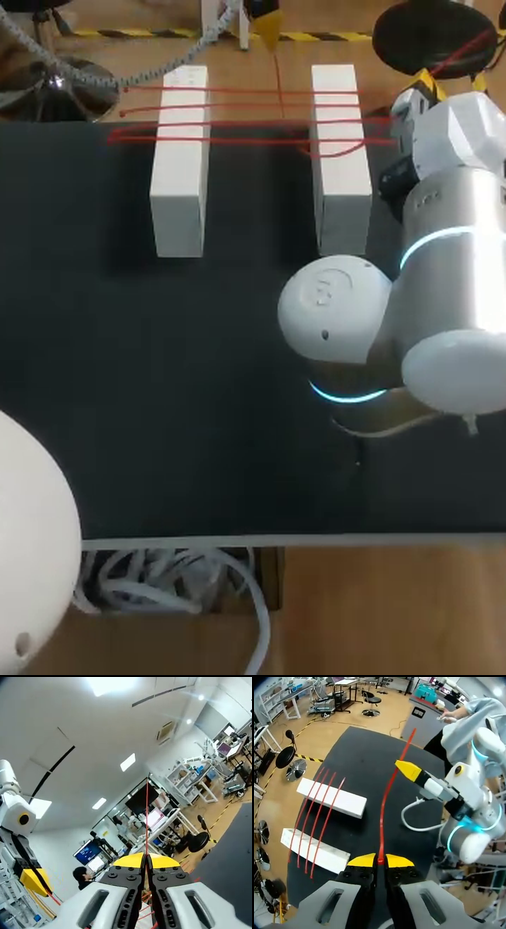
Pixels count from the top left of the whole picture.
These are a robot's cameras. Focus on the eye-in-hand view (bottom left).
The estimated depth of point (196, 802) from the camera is 3.71 meters.
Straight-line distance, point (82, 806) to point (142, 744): 2.77 meters.
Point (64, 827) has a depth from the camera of 4.00 meters.
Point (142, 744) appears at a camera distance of 3.28 meters.
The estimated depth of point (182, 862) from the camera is 1.72 meters.
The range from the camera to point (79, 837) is 4.60 meters.
